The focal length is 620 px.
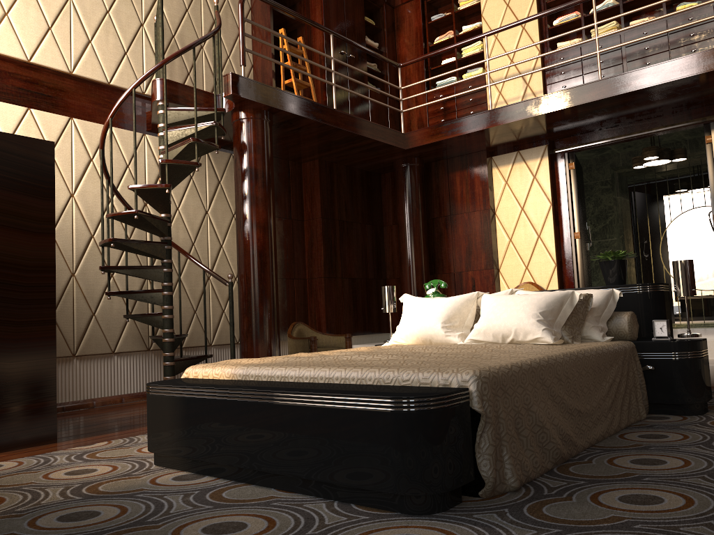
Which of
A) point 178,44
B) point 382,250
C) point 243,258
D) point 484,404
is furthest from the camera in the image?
point 382,250

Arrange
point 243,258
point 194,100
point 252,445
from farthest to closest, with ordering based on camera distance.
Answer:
point 243,258, point 194,100, point 252,445

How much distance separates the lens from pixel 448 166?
658 centimetres

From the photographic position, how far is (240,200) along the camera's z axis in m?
4.74

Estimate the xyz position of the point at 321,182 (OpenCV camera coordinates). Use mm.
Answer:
(-368, -867, 6328)

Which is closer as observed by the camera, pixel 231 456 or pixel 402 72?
pixel 231 456

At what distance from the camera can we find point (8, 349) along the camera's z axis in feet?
9.78

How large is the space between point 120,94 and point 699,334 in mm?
4477

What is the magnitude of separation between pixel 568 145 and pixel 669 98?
1.11m

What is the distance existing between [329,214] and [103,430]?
3.47m

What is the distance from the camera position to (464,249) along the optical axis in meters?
6.41

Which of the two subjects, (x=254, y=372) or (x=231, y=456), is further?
(x=254, y=372)

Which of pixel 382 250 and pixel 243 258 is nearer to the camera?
pixel 243 258

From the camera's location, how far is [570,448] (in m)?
2.22

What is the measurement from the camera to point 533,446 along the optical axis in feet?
6.53

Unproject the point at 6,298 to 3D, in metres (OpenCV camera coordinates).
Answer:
(-1.70, 0.15, 2.99)

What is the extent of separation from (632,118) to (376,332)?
3299 mm

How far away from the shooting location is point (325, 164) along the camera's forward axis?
6415 mm

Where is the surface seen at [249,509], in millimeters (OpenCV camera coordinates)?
(-314, 706, 1800)

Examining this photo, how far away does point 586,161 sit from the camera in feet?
24.1

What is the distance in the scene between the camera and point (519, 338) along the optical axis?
294 cm

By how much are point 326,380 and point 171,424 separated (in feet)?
2.13

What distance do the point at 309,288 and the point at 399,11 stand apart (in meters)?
3.47
